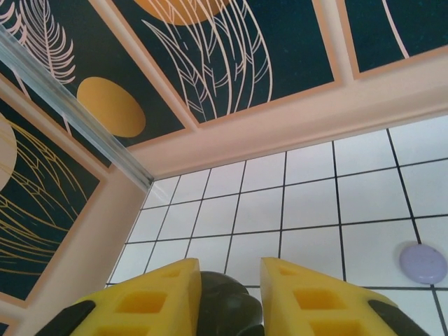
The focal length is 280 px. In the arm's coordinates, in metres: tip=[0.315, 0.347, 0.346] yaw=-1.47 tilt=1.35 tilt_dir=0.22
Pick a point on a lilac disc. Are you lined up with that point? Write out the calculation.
Lilac disc: pixel (422, 262)
Spot straight below the gripper: (241, 282)
Offset right in the picture: about 0.102 m
Offset up in the picture: about 0.132 m
Picture right, in the arm's axes = (cos(yaw), sin(yaw)) = (cos(-1.47), sin(-1.47)) = (0.101, -0.995)
Picture up, in the arm's axes = (-sin(yaw), cos(yaw)) = (0.995, 0.101)
Move = offset right * picture right + offset up * picture up = 0.102 * (0.101, -0.995) + 0.132 * (0.995, 0.101) = (0.142, -0.088) m
Target = tip + move = (0.315, 0.347) + (0.142, -0.088) = (0.457, 0.259) m
Length of the move = sqrt(0.142^2 + (-0.088)^2) = 0.167 m
Lined up (within 0.02 m)? 0.167 >= 0.02, so no
